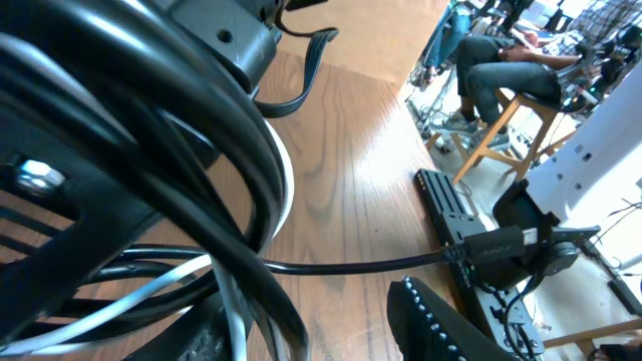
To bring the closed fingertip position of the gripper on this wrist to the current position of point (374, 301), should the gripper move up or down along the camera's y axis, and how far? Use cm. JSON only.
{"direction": "down", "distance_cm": 10.6}

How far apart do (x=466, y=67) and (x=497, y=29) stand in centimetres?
44.1

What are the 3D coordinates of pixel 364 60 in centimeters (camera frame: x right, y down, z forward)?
(10.2, -29.5, 80.0)

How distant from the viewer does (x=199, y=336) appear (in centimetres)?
6.6

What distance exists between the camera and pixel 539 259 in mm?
338

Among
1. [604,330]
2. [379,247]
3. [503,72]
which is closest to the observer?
[379,247]

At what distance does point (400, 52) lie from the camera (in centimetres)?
79.4

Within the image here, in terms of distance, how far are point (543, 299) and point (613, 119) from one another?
70.98 inches

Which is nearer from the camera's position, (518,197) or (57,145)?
(57,145)

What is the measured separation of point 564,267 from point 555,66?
5.086 ft

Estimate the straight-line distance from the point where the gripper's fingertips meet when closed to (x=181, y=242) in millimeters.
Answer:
296

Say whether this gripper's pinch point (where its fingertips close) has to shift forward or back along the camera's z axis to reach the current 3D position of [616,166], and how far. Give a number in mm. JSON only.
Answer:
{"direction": "forward", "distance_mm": 170}

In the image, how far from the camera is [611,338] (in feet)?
4.027

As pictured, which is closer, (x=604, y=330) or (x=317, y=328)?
(x=317, y=328)

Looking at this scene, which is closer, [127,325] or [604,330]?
[127,325]

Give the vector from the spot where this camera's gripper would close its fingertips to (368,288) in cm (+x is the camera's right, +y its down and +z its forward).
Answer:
(5.5, 9.4, 29.2)

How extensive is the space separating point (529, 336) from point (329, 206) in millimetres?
291

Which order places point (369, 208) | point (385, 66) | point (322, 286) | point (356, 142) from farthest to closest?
1. point (385, 66)
2. point (356, 142)
3. point (369, 208)
4. point (322, 286)

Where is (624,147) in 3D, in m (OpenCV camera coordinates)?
(0.243, -0.027, 0.260)

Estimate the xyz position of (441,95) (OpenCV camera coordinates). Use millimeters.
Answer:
(834, -599, 2288)

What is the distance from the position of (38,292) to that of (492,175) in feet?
7.937

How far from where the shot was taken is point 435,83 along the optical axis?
7.911 feet

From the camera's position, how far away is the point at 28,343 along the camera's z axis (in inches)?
2.65

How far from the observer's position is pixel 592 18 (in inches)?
55.54

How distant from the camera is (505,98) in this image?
169.7cm

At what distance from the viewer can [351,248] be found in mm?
422

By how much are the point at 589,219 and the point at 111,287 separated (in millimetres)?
448
